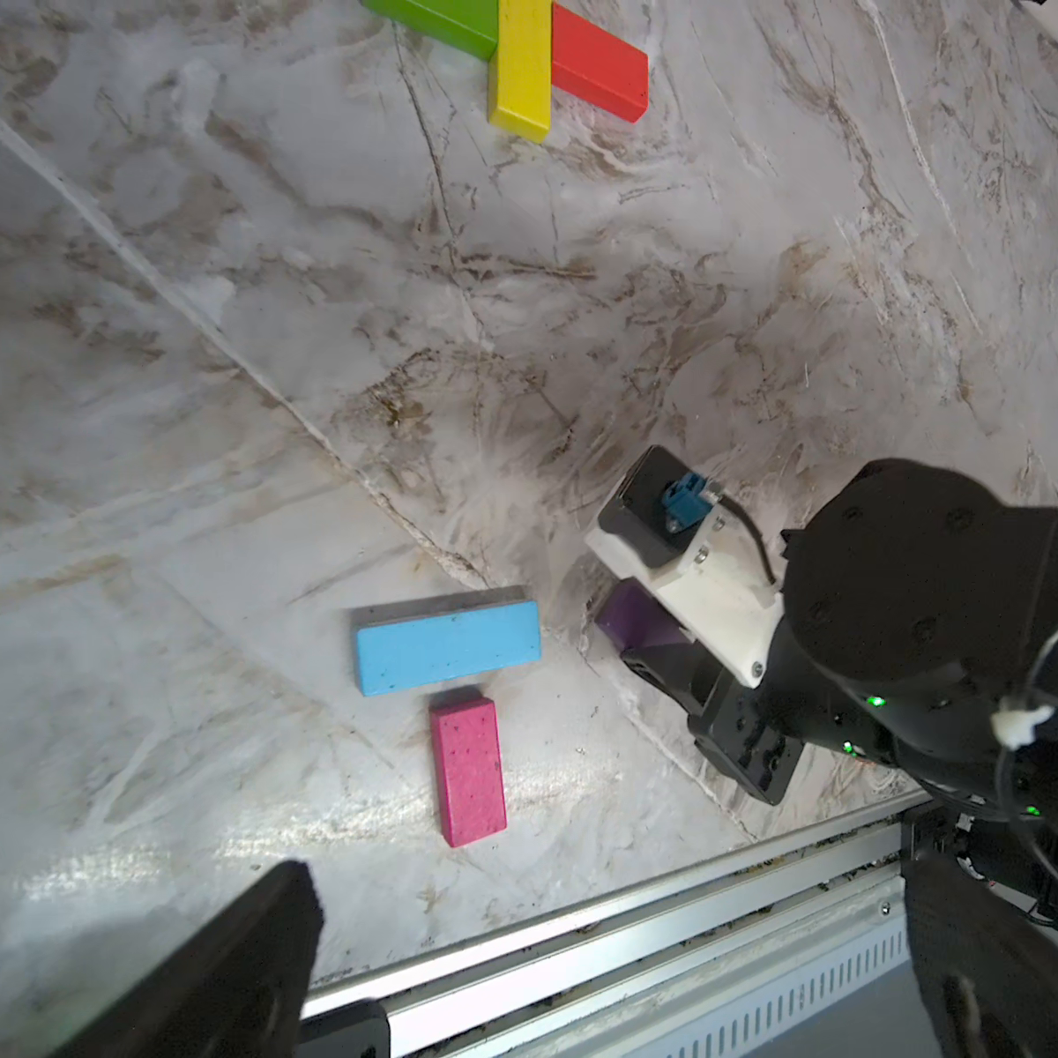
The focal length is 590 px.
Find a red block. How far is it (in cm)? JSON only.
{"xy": [601, 75], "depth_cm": 31.9}
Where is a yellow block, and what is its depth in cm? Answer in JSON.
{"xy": [519, 68], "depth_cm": 29.3}
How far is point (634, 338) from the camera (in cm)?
34.8
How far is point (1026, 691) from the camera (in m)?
0.117
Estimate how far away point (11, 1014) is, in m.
0.209
